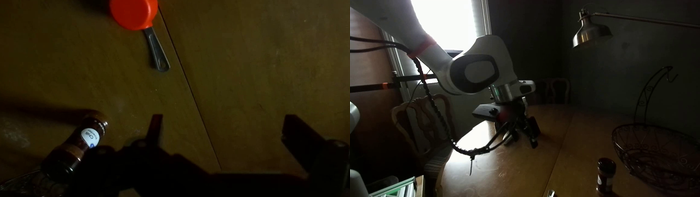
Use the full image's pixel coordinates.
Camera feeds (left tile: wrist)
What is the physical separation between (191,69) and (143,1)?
0.373 ft

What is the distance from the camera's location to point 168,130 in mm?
382

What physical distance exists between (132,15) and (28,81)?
0.25 metres

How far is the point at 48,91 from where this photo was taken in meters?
0.39

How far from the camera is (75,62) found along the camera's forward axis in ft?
1.16

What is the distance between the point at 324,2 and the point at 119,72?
0.925 feet

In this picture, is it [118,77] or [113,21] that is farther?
[118,77]

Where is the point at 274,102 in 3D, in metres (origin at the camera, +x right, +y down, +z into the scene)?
(0.146, 0.006, 0.325)

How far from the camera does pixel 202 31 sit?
0.965 ft

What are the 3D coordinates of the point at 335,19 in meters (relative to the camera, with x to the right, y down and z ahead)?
(0.191, -0.094, 0.259)

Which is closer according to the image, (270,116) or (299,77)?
(299,77)

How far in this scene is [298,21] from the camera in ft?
0.88

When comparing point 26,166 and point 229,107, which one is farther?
point 26,166

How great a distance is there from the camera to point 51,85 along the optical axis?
1.255 feet

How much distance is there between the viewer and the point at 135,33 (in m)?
0.31

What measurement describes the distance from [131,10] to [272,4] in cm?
16.8

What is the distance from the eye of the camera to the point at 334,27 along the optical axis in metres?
0.26
